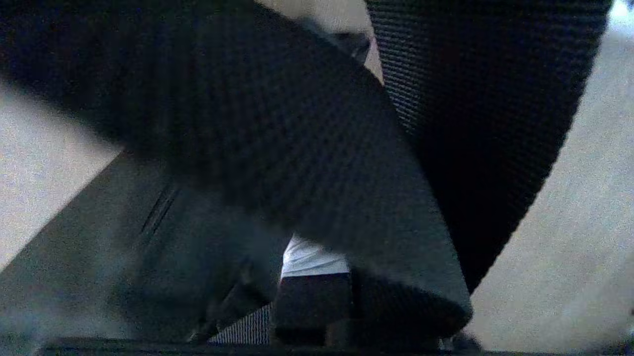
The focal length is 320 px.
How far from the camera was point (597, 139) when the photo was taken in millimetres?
738

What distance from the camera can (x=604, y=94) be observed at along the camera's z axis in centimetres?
67.2

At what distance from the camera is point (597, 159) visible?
0.778 metres

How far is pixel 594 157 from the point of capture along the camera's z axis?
76.8cm

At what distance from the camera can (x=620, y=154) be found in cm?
80.1
